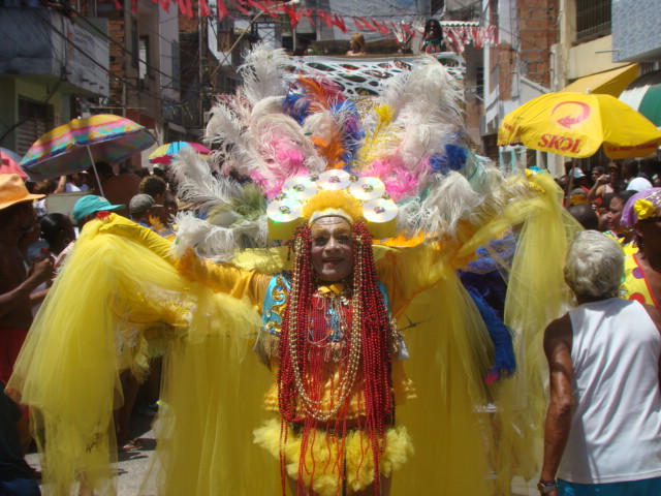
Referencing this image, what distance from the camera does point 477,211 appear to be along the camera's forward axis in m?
3.37

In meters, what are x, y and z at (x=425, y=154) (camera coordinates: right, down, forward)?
(0.48, -0.48, 3.71)

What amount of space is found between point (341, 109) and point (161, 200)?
11.6ft

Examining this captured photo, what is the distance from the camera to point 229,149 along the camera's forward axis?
3957 mm

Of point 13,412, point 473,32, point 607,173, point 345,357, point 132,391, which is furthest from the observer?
point 473,32

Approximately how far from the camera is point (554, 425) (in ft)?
8.88

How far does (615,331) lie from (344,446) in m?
1.23

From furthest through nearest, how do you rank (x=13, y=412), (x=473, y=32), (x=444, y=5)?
(x=444, y=5), (x=473, y=32), (x=13, y=412)

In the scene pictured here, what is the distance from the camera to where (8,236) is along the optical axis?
392 cm

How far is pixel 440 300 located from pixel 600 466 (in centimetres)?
134

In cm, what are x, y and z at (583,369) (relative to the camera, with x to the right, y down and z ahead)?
(96, 46, 276)

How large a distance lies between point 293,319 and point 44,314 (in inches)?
45.9

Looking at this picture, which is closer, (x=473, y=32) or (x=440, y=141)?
(x=440, y=141)

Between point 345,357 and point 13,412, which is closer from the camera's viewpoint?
point 13,412

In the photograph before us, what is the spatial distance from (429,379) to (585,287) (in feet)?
4.56

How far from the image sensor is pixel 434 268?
11.3 ft

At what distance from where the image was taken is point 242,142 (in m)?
3.88

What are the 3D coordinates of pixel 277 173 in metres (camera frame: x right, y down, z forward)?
(-0.28, -0.40, 3.86)

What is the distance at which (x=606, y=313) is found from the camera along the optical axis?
2.77 metres

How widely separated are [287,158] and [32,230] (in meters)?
1.89

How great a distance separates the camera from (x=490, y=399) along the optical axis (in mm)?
3943

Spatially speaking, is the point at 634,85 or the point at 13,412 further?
the point at 634,85

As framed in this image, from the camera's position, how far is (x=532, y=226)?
3420 millimetres
